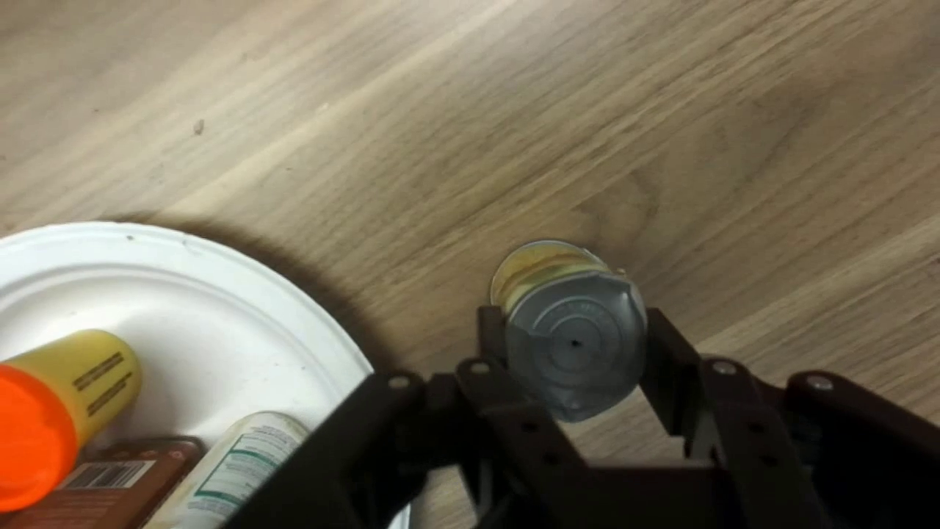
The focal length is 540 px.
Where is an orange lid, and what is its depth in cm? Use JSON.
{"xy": [37, 434], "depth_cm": 17.3}
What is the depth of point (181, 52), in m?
0.199
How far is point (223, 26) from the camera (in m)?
0.197
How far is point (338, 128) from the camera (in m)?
0.205
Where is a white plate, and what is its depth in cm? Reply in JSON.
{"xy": [246, 351], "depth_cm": 22.4}
